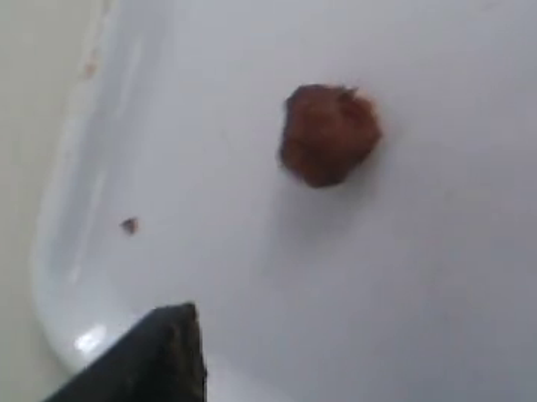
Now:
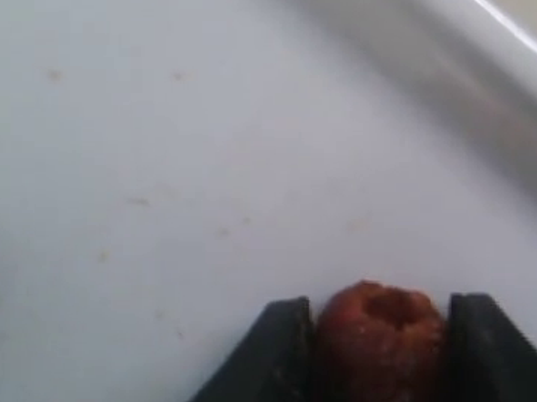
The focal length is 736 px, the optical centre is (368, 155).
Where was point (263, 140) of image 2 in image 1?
out of view
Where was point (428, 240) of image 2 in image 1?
out of view
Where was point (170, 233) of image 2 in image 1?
[511, 22]
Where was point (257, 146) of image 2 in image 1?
out of view
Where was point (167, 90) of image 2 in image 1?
out of view
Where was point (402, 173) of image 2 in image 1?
out of view
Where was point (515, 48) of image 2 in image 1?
out of view
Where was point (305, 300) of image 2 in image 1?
on the gripper
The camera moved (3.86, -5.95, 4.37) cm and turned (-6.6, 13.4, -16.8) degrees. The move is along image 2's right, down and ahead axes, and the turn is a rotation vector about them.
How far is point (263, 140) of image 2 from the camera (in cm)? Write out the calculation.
Same point in image 1: out of view, so can't triangulate
Depth by eye ≈ 12.5 cm
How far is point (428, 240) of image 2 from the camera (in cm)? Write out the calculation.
Same point in image 1: out of view, so can't triangulate
Depth by eye ≈ 12.6 cm
